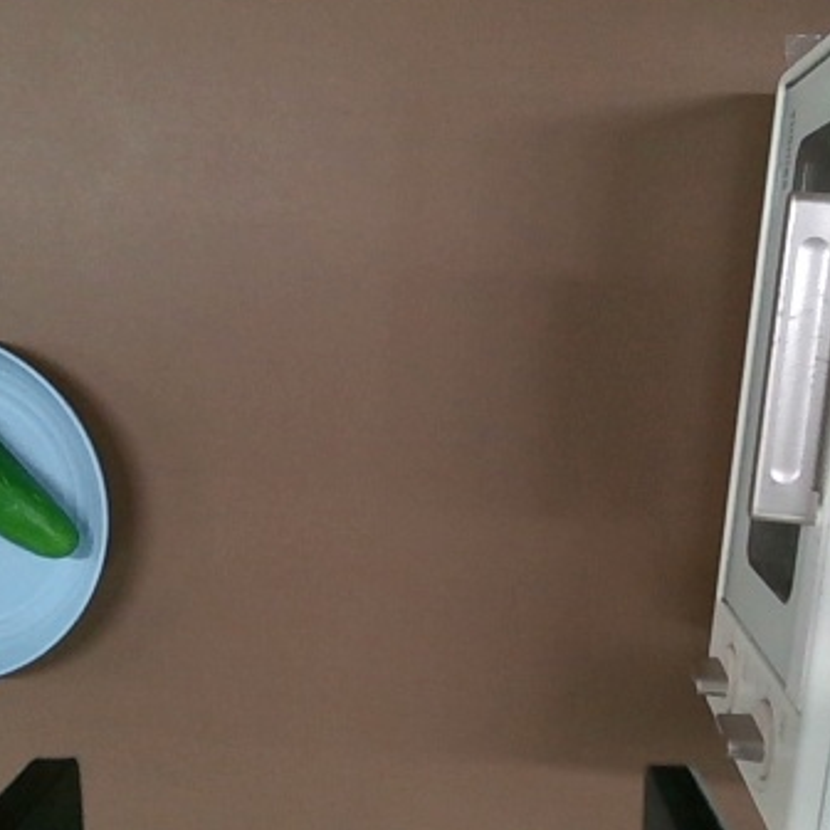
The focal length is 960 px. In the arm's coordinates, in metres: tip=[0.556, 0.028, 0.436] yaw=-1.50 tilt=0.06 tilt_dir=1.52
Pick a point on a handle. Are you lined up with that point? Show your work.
Handle: at (821, 221)
Where the gripper would land: (473, 439)
Error right in the image ≈ 0.146 m
Error up in the image ≈ 0.109 m
Image right, in the arm's axes = (cos(yaw), sin(yaw)) = (cos(-1.50), sin(-1.50)) = (0.071, -0.997)
Image up, in the arm's axes = (-sin(yaw), cos(yaw)) = (0.997, 0.071)
Move = error right * image right + error up * image up = 0.146 * (0.071, -0.997) + 0.109 * (0.997, 0.071) = (0.119, -0.138) m
Goal = tip + move = (0.556, 0.028) + (0.119, -0.138) = (0.675, -0.110) m
Length of the move = sqrt(0.119^2 + (-0.138)^2) = 0.182 m
Lined up (within 0.02 m)? 0.182 >= 0.02, so no
